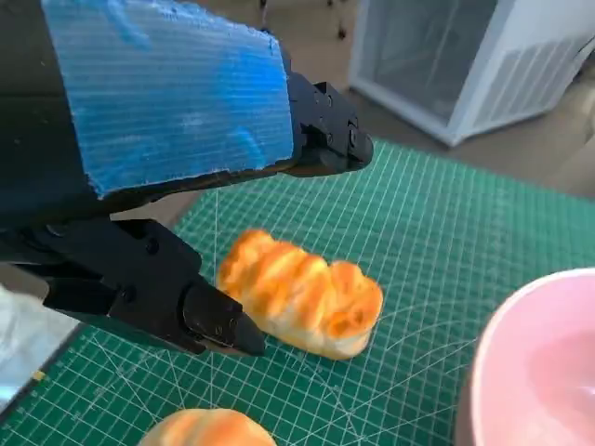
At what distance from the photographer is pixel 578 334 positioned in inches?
8.26

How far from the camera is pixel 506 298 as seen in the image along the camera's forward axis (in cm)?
27.4

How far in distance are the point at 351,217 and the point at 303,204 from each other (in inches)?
1.75

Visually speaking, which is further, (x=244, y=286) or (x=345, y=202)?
(x=345, y=202)

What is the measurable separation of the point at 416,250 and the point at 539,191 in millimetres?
159

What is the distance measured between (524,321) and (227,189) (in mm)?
251

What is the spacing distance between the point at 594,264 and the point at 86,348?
1.288 feet

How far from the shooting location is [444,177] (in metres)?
0.361

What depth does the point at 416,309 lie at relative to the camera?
265 mm

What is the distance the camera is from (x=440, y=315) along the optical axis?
0.863 ft

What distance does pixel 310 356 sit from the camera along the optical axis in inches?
9.44

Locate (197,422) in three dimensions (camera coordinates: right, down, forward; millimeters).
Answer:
(-49, 97, 178)

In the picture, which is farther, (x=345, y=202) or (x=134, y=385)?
(x=345, y=202)

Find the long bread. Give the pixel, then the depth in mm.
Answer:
(302,293), 217 mm

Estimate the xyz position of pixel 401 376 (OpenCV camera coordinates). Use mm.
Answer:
(68, 98, 234)

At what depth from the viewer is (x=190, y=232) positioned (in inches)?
11.92

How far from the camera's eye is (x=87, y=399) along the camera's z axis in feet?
0.713

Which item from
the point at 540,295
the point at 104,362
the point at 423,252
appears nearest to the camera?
the point at 540,295
